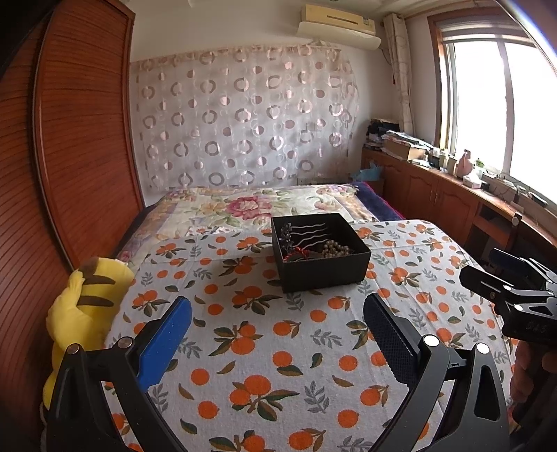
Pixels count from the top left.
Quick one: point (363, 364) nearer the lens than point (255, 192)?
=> yes
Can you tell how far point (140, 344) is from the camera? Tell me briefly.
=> That's 6 cm.
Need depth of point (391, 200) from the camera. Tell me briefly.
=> Its depth is about 178 cm.
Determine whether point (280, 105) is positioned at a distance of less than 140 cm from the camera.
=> no
